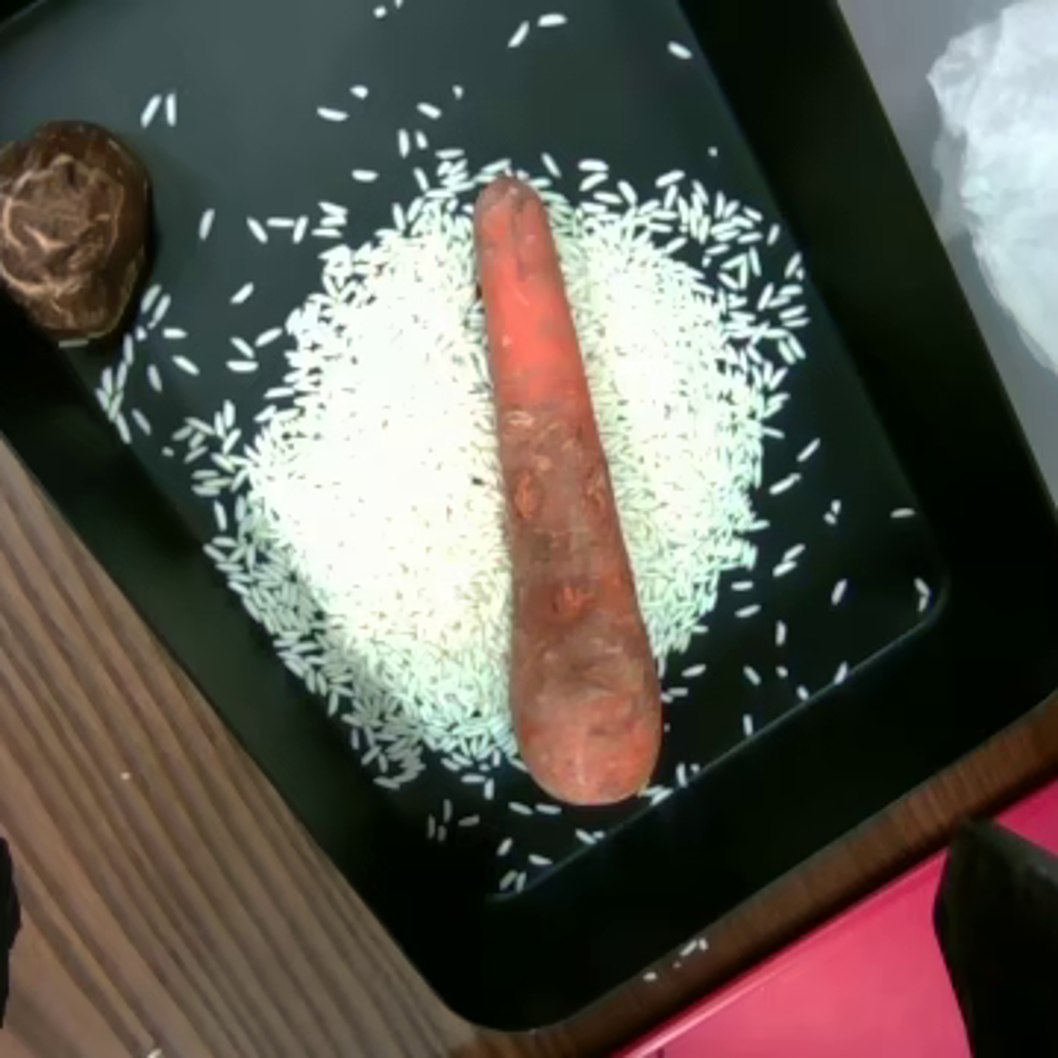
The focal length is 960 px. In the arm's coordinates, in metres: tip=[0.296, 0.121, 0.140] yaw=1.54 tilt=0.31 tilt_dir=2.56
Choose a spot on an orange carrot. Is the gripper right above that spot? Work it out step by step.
Orange carrot: at (583, 671)
Spot straight below the gripper: (382, 553)
Error right in the picture ≈ 0.044 m
Error up in the picture ≈ -0.022 m
Picture right, in the arm's axes = (cos(yaw), sin(yaw)) = (cos(1.54), sin(1.54)) = (0.031, 1.000)
Picture up, in the arm's axes = (-sin(yaw), cos(yaw)) = (-1.000, 0.031)
Move = error right · picture right + error up · picture up = 0.044 · (0.031, 1.000) + (-0.022) · (-1.000, 0.031) = (0.023, 0.043) m
Goal = tip + move = (0.296, 0.121) + (0.023, 0.043) = (0.319, 0.164) m
Length of the move = √(0.023² + 0.043²) = 0.049 m
Lined up (within 0.02 m)? 0.049 ≥ 0.02, so no
